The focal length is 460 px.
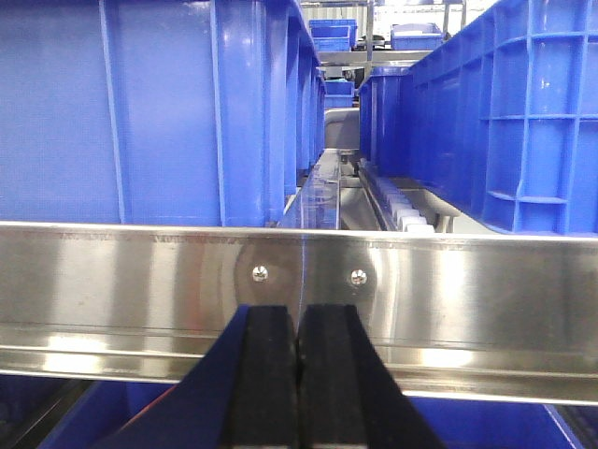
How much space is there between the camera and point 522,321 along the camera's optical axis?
0.859 feet

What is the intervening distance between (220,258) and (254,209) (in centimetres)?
4.2

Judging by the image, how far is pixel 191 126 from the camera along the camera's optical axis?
29.1 cm

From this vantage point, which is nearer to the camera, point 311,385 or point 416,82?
point 311,385

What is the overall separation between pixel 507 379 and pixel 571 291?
2.41 inches

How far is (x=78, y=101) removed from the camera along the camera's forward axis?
0.29 meters

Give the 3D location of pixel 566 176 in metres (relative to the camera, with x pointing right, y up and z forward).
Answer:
(0.171, 0.017, 0.285)

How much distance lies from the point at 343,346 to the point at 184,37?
23.8cm

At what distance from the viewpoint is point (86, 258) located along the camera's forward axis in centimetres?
28.6

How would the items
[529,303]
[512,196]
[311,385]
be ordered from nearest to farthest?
1. [311,385]
2. [529,303]
3. [512,196]

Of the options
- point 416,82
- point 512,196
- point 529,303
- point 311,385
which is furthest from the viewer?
point 416,82

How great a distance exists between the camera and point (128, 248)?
11.20 inches

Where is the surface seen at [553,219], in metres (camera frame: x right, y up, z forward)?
(0.165, -0.010, 0.290)

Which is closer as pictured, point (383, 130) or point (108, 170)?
point (108, 170)

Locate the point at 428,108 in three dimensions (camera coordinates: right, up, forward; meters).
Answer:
(0.176, 0.119, 0.581)

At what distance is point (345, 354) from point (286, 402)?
0.058 ft

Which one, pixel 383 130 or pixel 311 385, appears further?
pixel 383 130

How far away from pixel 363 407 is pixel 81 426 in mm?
782

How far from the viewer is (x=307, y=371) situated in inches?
3.35

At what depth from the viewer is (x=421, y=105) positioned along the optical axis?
633mm

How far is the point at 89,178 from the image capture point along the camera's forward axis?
29.9 centimetres

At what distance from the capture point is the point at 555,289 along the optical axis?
260 millimetres

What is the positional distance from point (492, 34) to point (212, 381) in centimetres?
32.1
